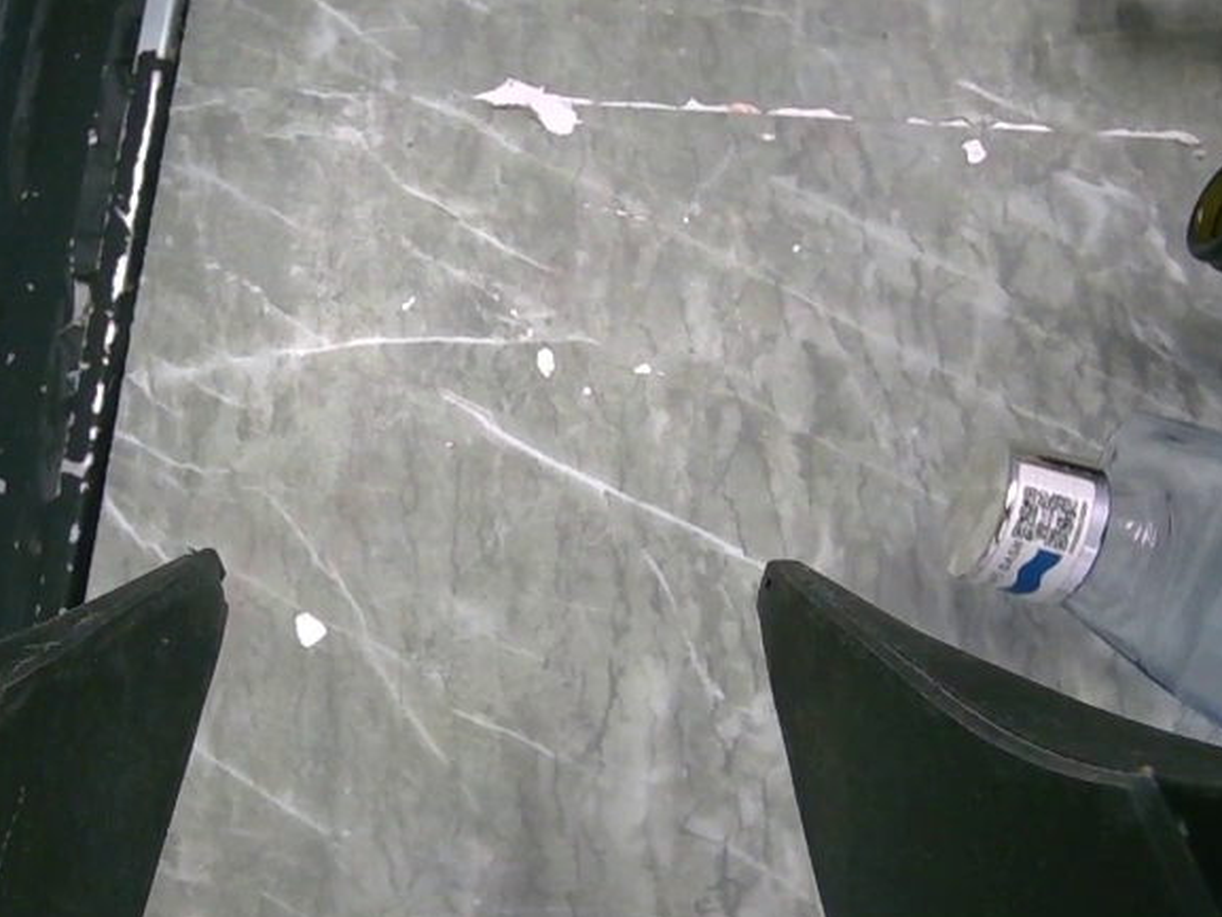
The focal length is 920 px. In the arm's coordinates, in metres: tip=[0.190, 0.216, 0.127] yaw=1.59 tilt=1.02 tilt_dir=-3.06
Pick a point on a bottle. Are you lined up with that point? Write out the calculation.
Bottle: at (1212, 545)
Where the gripper would land if lowered vertically: (544, 593)
Error right in the picture ≈ 0.139 m
Error up in the picture ≈ 0.008 m
Picture right, in the arm's axes = (cos(yaw), sin(yaw)) = (cos(1.59), sin(1.59)) = (-0.019, 1.000)
Picture up, in the arm's axes = (-sin(yaw), cos(yaw)) = (-1.000, -0.019)
Move = error right * picture right + error up * picture up = 0.139 * (-0.019, 1.000) + 0.008 * (-1.000, -0.019) = (-0.011, 0.139) m
New position = tip + move = (0.190, 0.216) + (-0.011, 0.139) = (0.179, 0.355) m
Distance to move = sqrt((-0.011)^2 + 0.139^2) = 0.139 m
Lined up (within 0.02 m)? 0.139 >= 0.02, so no
